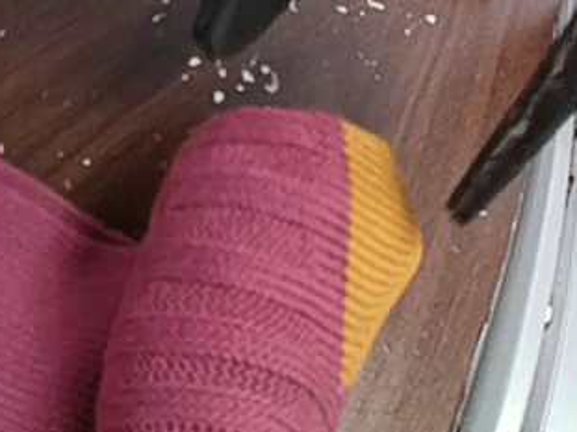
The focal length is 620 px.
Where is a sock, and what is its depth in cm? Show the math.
Pixel: (279, 256)
Edge pixels: (122, 301), (340, 408)
Span in pixels = sqrt((340 - 122)^2 + (408 - 301)^2) = 243 px
Physical span: about 3.7 cm
Depth = focal length * physical span / span in pixels = 620 * 3.7 / 243 = 9.4 cm
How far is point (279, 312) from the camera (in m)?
0.08
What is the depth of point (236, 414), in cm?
7.5
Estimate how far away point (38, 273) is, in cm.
11.4
